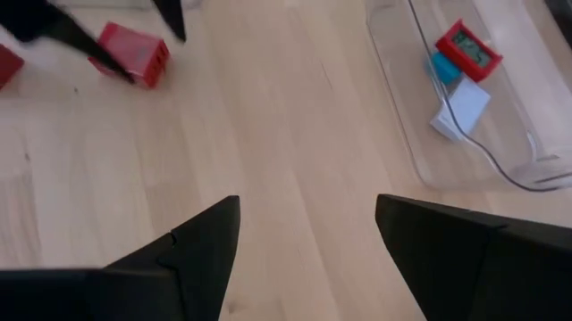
Of the surface at (424, 271) and the surface at (377, 193), the one in front from the camera's view is the surface at (424, 271).
Of the surface at (380, 246) and the surface at (361, 18), the lower depth value goes to the surface at (380, 246).
The range from the camera to the surface at (298, 285) is twenty-seven centimetres.
The surface at (130, 176) and the surface at (558, 79) differ in depth, and the closer of them is the surface at (130, 176).
The segment joining the surface at (377, 193) and the surface at (380, 246) has a length of five centimetres.
Straight-line distance, the surface at (298, 285) to the surface at (558, 79): thirty-nine centimetres.
